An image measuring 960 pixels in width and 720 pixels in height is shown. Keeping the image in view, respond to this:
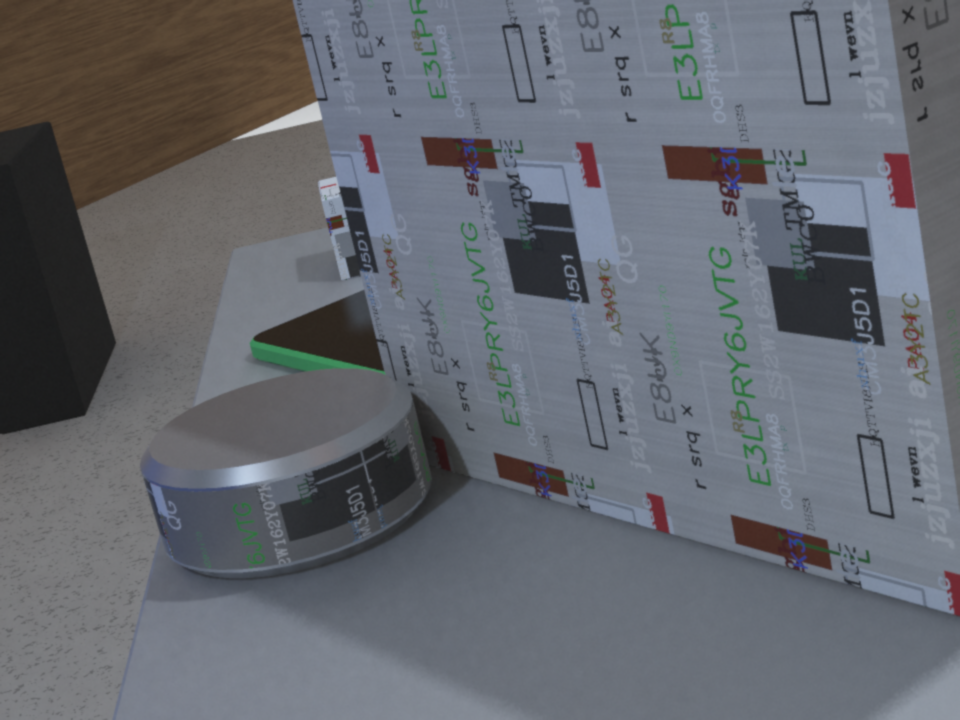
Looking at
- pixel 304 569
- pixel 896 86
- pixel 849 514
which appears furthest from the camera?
pixel 304 569

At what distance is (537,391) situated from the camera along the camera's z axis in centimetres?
49.6

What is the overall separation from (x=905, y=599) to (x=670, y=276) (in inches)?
3.80

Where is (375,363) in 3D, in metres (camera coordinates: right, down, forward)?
(-0.039, 0.001, 0.646)

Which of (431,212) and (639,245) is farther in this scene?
(431,212)

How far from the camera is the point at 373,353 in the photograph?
65.8cm

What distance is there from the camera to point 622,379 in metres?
0.463

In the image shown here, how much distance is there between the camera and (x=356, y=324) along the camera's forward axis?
2.296 feet

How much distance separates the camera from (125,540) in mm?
2310

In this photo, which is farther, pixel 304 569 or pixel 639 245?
pixel 304 569

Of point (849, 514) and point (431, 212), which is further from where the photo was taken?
point (431, 212)

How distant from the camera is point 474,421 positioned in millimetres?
527

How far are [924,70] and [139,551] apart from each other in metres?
2.001

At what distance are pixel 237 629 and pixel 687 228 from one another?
0.545 ft

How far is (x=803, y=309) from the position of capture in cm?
40.1

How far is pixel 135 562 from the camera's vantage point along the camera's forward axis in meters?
2.231

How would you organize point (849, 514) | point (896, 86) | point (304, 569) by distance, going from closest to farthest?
point (896, 86) < point (849, 514) < point (304, 569)

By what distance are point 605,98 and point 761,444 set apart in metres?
0.094

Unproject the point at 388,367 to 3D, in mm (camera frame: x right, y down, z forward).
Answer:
(-29, 2, 555)

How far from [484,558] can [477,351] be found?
6.4 centimetres

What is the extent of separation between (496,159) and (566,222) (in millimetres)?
29

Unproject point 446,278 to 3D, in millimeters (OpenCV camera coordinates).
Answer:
(-10, -24, 511)

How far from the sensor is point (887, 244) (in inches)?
14.71
